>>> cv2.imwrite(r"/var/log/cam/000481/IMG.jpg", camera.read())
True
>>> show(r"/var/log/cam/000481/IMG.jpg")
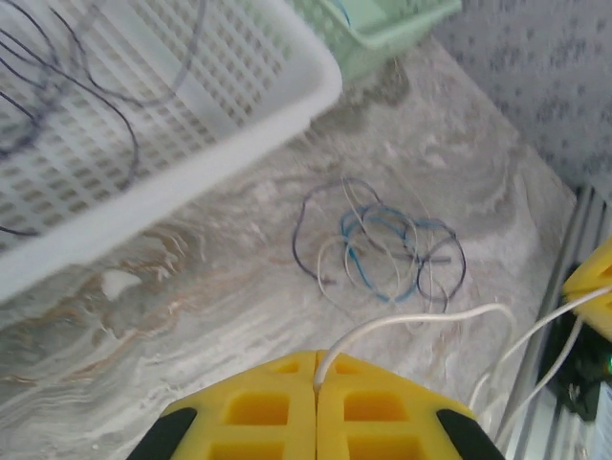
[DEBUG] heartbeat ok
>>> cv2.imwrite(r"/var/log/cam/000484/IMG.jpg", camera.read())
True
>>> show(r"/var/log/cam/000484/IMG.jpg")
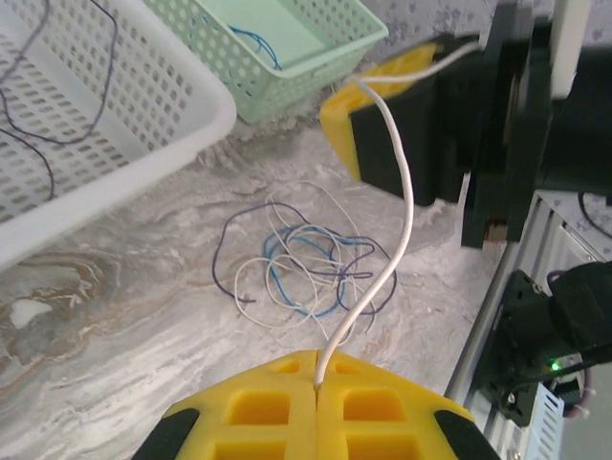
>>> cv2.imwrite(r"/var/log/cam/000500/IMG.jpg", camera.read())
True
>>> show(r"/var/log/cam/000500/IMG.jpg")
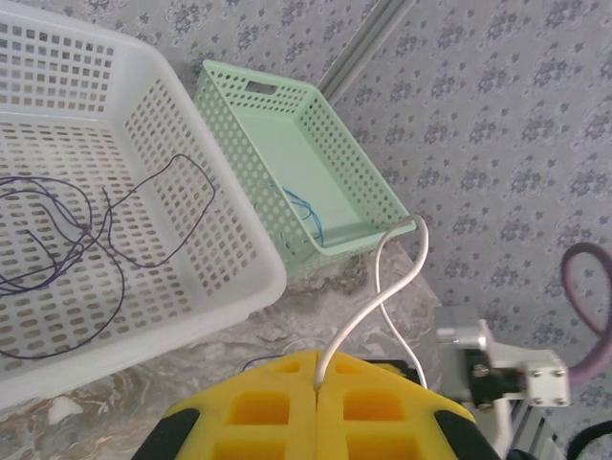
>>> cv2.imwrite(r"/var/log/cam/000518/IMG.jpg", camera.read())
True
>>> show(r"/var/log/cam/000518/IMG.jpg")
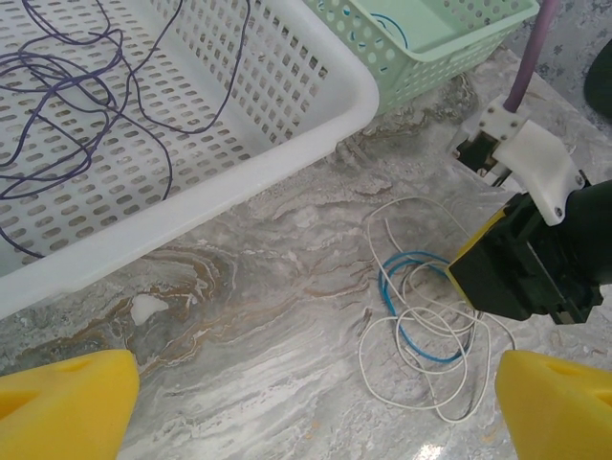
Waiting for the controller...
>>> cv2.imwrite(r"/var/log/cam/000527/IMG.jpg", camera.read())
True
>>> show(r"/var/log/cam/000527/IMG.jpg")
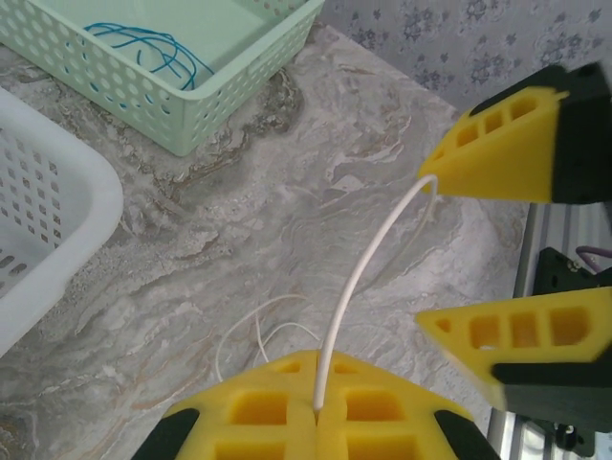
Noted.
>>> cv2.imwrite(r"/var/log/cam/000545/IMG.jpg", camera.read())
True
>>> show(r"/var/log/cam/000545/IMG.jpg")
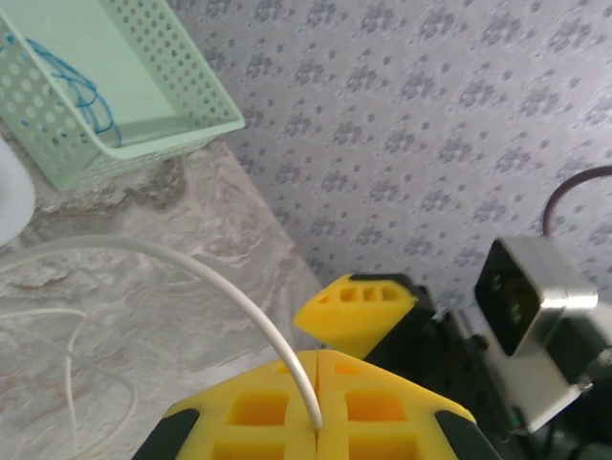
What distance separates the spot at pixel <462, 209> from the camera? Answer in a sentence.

The distance from the camera to the spot at pixel <462, 209> is 61.9 cm.

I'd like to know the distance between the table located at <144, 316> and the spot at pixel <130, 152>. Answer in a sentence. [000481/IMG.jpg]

A string stretched from the table located at <144, 316> to the spot at pixel <130, 152> would measure 11.7 cm.

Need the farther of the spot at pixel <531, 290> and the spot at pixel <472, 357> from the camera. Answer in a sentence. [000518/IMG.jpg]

Between the spot at pixel <531, 290> and the spot at pixel <472, 357>, the greater distance from the camera belongs to the spot at pixel <472, 357>.

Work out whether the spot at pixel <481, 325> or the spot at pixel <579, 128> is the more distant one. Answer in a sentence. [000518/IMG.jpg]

Of the pair the spot at pixel <481, 325> and the spot at pixel <579, 128>, the one farther out is the spot at pixel <579, 128>.

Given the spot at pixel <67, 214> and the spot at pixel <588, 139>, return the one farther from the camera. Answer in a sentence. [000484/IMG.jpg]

Between the spot at pixel <588, 139> and the spot at pixel <67, 214>, the one that lies farther from the camera is the spot at pixel <67, 214>.

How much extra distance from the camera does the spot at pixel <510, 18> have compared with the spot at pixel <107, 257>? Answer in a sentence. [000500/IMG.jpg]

The front-to-back separation from the spot at pixel <107, 257> back to the spot at pixel <510, 18> is 25.5 cm.

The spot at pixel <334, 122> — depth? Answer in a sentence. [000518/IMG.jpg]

In camera coordinates, the spot at pixel <334, 122> has a depth of 20.7 cm.

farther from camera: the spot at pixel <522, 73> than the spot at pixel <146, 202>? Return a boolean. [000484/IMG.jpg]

False

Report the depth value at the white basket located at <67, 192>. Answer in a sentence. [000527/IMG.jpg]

The z-distance from the camera to the white basket located at <67, 192> is 20.0 cm.

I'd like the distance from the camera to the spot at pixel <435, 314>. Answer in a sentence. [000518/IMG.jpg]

Along the camera's viewing axis, the spot at pixel <435, 314> is 29.3 cm out.

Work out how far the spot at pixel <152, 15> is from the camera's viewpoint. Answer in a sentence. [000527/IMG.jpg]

Looking through the camera, the spot at pixel <152, 15> is about 40.2 cm away.

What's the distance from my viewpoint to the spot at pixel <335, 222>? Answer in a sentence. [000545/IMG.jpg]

The spot at pixel <335, 222> lies at roughly 68.7 cm from the camera.

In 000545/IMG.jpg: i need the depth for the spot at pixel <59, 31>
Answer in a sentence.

From where the picture was taken, the spot at pixel <59, 31> is about 42.0 cm away.

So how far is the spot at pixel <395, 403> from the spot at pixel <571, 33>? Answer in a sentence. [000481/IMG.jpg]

The Euclidean distance from the spot at pixel <395, 403> to the spot at pixel <571, 33> measures 67.6 cm.

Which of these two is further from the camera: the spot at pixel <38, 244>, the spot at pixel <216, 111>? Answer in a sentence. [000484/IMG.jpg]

Measured from the camera, the farther of the spot at pixel <38, 244> and the spot at pixel <216, 111> is the spot at pixel <216, 111>.

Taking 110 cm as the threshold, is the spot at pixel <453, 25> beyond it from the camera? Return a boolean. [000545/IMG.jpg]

False

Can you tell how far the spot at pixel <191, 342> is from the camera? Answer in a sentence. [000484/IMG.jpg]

The z-distance from the camera to the spot at pixel <191, 342> is 28.2 cm.

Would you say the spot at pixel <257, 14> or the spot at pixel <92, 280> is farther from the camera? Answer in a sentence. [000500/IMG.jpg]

Between the spot at pixel <257, 14> and the spot at pixel <92, 280>, the more distant from the lens is the spot at pixel <257, 14>.

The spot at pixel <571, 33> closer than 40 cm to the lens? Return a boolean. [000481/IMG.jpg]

False

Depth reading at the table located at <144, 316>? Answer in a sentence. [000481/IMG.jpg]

From the lens, the table located at <144, 316> is about 23.1 cm away.

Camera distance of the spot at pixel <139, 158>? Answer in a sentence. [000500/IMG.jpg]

The depth at the spot at pixel <139, 158> is 44.4 cm.

